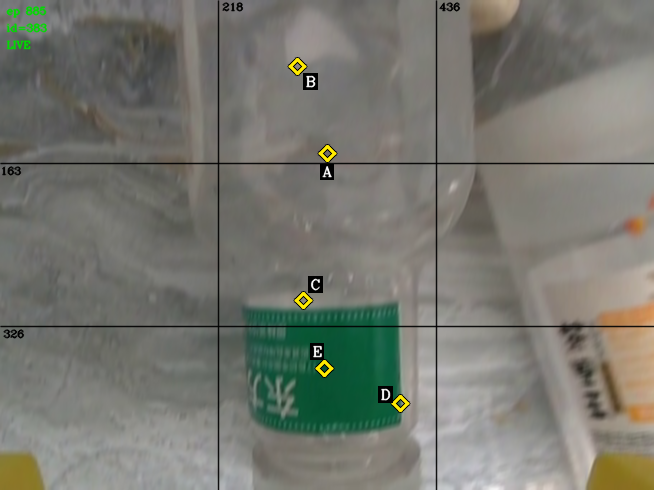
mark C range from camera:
119 mm
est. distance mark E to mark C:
15 mm
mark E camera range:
117 mm
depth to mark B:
108 mm
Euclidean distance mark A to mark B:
17 mm
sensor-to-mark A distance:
110 mm
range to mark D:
123 mm
